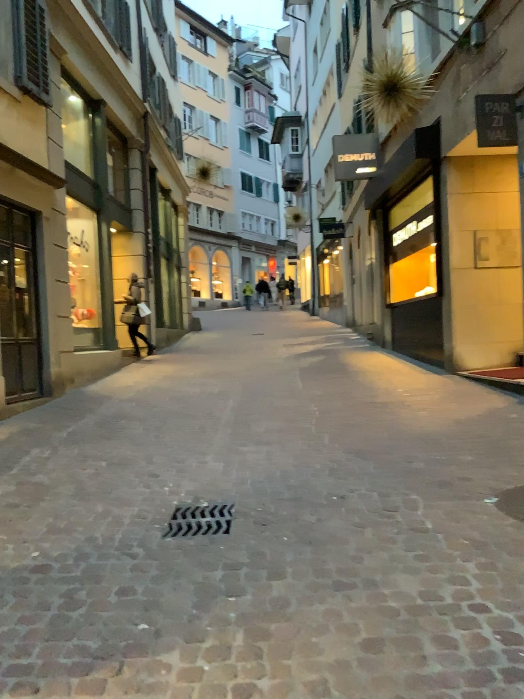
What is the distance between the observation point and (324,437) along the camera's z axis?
4.88 meters

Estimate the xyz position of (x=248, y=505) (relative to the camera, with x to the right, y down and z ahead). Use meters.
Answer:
(-0.07, 0.97, 3.45)

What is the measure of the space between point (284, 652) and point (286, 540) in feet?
2.93

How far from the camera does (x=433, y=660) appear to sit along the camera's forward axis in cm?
197

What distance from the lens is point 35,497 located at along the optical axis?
3721 mm

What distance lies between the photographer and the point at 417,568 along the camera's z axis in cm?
260

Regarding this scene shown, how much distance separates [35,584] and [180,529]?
785 millimetres

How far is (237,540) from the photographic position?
9.75 ft

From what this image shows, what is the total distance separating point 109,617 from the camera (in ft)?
7.58

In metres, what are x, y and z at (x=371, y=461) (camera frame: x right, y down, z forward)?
(0.79, 0.86, 4.16)

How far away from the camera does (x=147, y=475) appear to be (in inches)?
160

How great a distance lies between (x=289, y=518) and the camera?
3217 mm

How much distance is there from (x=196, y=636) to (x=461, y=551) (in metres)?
1.31

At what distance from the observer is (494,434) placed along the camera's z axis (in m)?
4.57

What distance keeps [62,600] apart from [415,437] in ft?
10.1

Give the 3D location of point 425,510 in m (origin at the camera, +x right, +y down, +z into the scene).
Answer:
(0.92, 0.94, 3.23)
